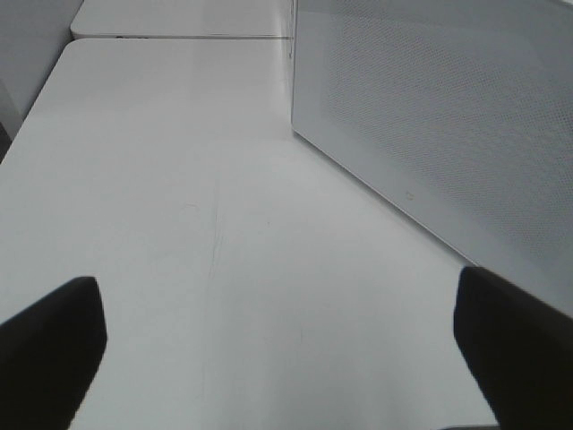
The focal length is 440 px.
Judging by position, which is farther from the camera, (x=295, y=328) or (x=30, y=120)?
(x=30, y=120)

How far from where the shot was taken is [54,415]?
97 mm

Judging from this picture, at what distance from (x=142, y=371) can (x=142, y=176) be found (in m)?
0.229

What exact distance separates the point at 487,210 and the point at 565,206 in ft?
0.216

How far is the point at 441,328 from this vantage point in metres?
0.388

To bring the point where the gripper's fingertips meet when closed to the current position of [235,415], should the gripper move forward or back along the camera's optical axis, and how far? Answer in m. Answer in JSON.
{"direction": "forward", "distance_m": 0.219}

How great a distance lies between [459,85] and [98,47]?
576 mm

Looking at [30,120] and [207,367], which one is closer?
[207,367]

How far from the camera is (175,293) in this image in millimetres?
411

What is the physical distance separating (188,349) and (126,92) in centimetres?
39.5

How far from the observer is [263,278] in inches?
16.58

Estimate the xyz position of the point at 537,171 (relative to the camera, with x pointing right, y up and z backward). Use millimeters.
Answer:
(185, 17, -326)

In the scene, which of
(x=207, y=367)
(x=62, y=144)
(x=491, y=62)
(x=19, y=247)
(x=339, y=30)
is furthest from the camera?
(x=62, y=144)

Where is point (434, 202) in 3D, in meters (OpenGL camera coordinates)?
(0.144, -0.006, -0.426)

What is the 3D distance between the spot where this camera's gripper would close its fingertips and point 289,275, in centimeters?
30.6

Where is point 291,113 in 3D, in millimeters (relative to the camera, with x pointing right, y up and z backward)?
(8, 101, -541)

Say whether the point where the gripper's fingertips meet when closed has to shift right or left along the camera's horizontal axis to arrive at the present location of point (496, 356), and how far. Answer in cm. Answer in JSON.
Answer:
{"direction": "right", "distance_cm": 4.9}

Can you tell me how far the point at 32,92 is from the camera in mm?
619

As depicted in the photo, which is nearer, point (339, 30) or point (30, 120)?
point (339, 30)

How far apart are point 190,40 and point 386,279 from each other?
507 mm

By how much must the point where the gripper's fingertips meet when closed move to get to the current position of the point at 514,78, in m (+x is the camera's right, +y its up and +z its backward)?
(0.159, 0.113, -0.188)

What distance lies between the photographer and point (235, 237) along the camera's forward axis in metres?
0.454

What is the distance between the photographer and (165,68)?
26.10 inches

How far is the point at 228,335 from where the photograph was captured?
383 mm

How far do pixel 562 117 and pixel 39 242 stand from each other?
0.468 meters

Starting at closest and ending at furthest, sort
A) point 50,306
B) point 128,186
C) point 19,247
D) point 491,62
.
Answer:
point 50,306 → point 491,62 → point 19,247 → point 128,186

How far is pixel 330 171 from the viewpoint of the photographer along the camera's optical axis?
0.517 metres
